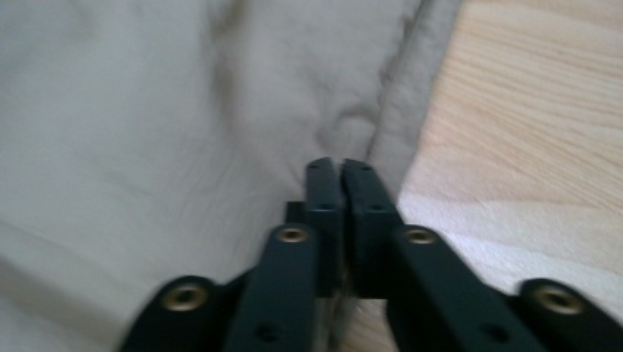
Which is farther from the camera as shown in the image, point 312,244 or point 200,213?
point 200,213

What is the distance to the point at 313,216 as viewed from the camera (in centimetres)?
7.7

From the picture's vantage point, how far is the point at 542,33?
0.153 meters

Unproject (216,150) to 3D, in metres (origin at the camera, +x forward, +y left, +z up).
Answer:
(0.118, 0.035, 0.009)

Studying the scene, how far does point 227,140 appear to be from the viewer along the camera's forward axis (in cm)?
12.0

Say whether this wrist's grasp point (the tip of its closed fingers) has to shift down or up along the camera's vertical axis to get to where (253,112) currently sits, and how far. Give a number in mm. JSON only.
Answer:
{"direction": "up", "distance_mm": 32}

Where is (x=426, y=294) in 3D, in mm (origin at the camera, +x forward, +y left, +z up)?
(56, -20, -21)

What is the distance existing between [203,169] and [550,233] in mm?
125

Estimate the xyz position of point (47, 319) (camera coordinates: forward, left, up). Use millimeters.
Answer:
(90, 75, -41)

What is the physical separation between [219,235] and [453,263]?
66mm

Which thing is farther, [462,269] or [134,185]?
[134,185]

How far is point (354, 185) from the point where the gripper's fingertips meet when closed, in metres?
0.025

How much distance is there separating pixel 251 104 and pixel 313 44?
4.6cm

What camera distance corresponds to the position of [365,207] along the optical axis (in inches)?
3.08

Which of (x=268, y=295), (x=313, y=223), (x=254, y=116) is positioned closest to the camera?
(x=268, y=295)

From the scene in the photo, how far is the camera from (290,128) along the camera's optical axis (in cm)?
12.0

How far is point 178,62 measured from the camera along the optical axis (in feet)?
0.490

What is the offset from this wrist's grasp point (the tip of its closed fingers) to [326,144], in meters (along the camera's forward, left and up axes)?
(0.004, 0.003, 0.018)

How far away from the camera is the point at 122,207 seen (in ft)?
0.350

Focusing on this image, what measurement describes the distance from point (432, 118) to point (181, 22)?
13.3 centimetres

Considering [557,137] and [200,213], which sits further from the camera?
[557,137]

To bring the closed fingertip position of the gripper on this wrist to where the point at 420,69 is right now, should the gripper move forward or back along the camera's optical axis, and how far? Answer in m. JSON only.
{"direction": "forward", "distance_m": 0.025}

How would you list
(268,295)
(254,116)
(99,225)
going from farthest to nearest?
(254,116), (99,225), (268,295)

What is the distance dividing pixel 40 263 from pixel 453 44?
0.183 metres

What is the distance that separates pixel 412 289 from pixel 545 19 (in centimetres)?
16.8

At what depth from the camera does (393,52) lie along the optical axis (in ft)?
0.468

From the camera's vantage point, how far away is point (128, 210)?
4.16 inches
